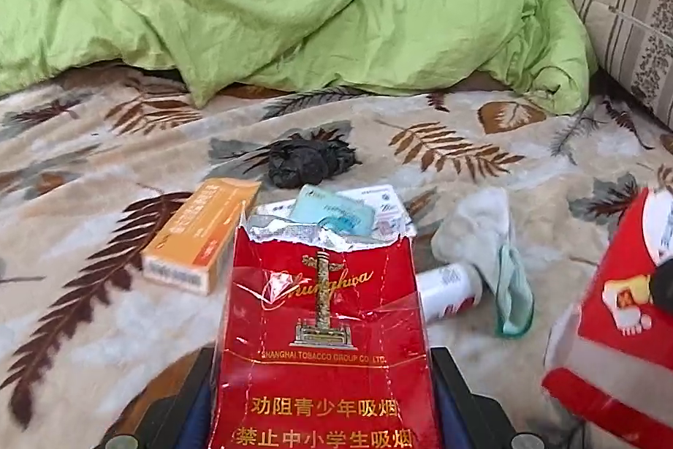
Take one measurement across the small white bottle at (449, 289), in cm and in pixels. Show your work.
Physical size ≈ 2.9 cm
Edge pixels: (443, 266), (456, 313)
Size in pixels = √((456 - 443)² + (313 - 266)²) = 49 px
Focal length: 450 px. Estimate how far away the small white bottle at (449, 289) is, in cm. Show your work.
Depth = focal length · physical size / size in pixels = 450 · 2.9 / 49 = 26.6 cm
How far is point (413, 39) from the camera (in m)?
0.617
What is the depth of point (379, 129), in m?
0.510
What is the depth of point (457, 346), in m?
0.252
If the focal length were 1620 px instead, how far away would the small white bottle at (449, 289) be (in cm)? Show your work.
Depth = focal length · physical size / size in pixels = 1620 · 2.9 / 49 = 95.9 cm
